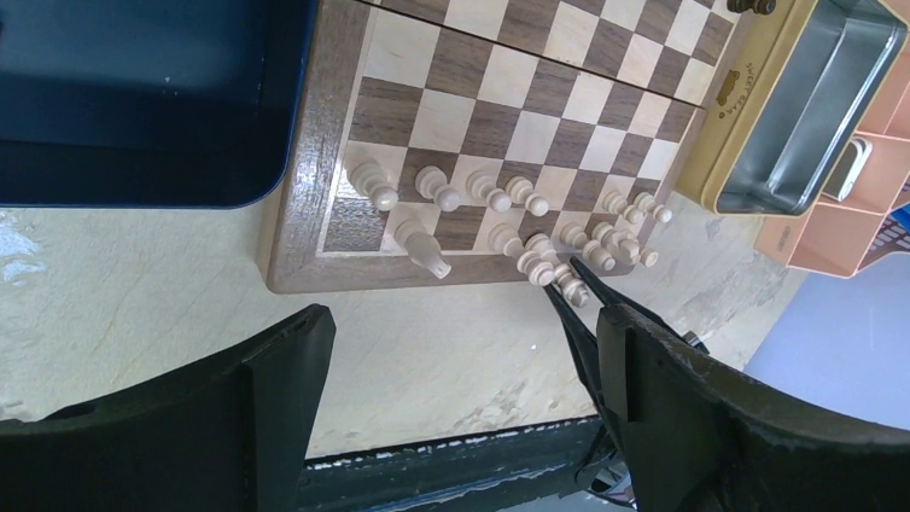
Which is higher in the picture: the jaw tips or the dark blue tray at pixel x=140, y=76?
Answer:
The dark blue tray at pixel x=140, y=76 is higher in the picture.
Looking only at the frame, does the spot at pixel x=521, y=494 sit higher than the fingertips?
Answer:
No.
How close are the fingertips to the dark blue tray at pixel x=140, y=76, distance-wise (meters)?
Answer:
Looks like 0.163 m.
